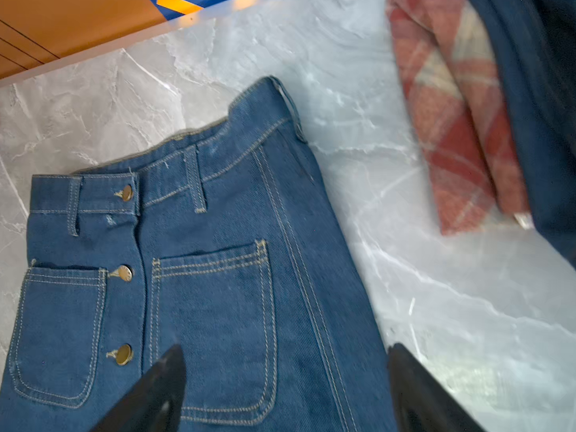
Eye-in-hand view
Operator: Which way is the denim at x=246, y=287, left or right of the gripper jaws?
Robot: Left
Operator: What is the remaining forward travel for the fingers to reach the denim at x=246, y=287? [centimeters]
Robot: Roughly 12.0 centimeters
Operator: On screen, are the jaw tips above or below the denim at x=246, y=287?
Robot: Below
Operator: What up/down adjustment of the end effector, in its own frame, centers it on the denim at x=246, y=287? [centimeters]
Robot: 8.1 centimeters down
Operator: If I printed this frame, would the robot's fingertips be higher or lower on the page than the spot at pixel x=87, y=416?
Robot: Higher
